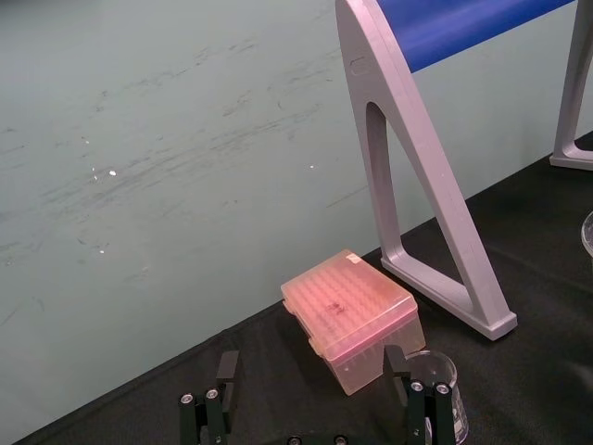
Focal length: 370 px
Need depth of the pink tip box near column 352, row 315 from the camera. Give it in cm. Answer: 27.8 cm
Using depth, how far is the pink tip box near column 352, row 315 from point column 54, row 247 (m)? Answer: 0.562 m
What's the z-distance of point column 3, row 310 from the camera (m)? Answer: 0.621 m
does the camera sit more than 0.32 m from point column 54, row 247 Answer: yes
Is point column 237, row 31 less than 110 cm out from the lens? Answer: yes
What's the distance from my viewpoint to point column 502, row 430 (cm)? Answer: 20.9 cm
